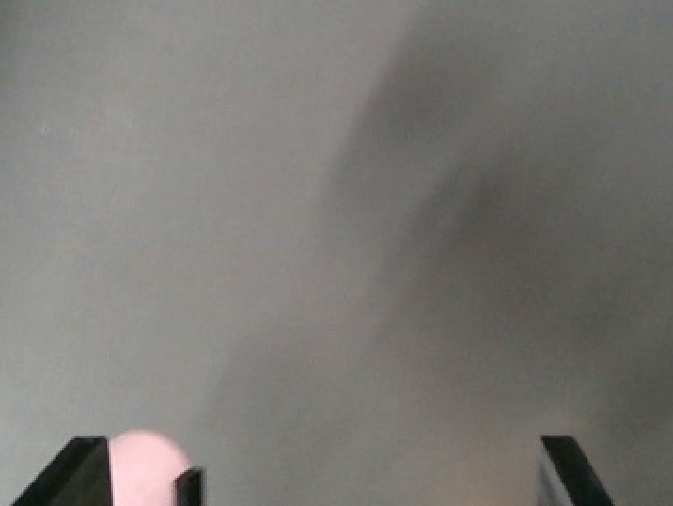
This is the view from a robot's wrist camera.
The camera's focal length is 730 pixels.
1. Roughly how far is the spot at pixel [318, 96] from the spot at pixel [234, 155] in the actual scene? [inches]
The straight-line distance between the spot at pixel [318, 96] and the spot at pixel [234, 155] is 3.6 inches.
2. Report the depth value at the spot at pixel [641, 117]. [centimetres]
Looking through the camera, the spot at pixel [641, 117] is about 57.8 centimetres away.
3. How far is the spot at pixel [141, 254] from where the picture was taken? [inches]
The depth of the spot at pixel [141, 254] is 27.2 inches.
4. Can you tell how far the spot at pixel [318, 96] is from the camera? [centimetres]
The range from the camera to the spot at pixel [318, 96] is 59.1 centimetres.
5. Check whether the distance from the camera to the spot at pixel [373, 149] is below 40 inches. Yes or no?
yes
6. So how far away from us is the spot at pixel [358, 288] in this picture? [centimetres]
Seen from the camera, the spot at pixel [358, 288] lies at a depth of 69.5 centimetres.
